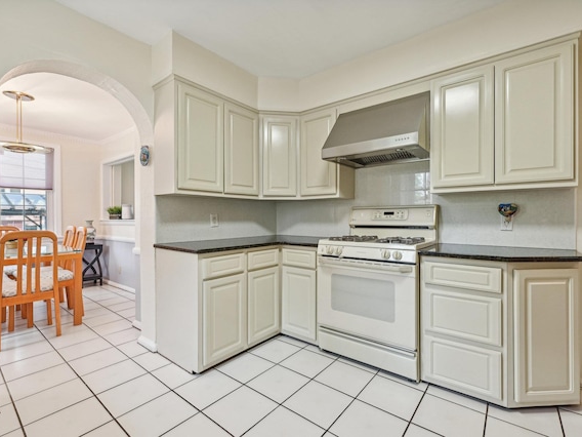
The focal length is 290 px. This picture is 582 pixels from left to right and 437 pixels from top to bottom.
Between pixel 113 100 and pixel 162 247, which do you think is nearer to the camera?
pixel 162 247

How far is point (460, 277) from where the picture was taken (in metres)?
1.77

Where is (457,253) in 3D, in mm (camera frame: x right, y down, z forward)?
(1045, 221, 1781)

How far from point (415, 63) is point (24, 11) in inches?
103

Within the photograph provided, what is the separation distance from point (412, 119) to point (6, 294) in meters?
3.73

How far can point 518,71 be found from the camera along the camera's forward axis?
1.82 metres

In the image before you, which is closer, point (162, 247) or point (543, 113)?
point (543, 113)

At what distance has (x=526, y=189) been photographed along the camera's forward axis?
6.20 feet

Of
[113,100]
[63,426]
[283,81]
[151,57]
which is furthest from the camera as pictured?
[113,100]

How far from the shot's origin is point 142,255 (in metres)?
2.54

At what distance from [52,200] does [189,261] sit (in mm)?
4123

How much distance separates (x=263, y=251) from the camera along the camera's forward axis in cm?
256

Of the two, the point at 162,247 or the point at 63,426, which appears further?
the point at 162,247

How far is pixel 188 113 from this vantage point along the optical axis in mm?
2300

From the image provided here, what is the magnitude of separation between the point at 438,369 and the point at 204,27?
2.91 m

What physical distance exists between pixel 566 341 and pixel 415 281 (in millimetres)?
841

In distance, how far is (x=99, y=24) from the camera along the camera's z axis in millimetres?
2124

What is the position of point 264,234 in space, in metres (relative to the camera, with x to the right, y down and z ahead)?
(-0.30, 0.18, 3.37)

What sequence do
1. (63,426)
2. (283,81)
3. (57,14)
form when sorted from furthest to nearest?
(283,81) → (57,14) → (63,426)

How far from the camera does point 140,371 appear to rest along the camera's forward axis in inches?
83.4

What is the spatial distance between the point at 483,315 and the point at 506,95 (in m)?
1.42

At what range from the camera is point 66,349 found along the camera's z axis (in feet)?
8.16

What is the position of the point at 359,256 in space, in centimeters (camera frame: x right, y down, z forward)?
(50, 28, 211)
